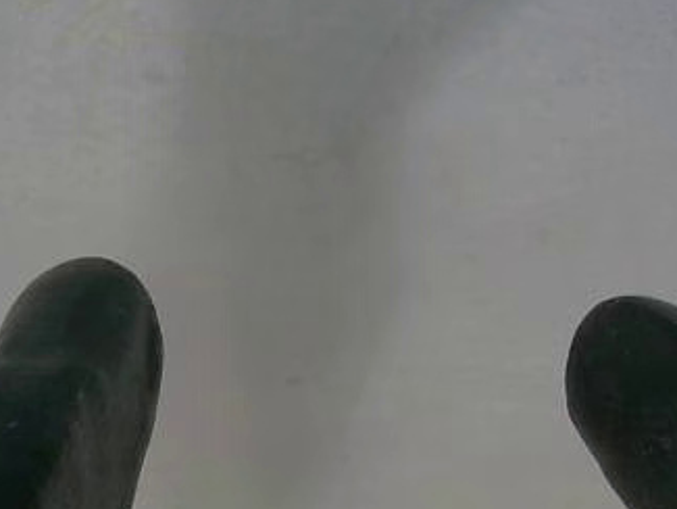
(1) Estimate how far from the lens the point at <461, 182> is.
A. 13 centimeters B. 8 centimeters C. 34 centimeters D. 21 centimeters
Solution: C
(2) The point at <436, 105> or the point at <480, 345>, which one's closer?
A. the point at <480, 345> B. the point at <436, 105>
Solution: B
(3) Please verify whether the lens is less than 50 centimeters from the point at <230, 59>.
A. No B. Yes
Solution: B
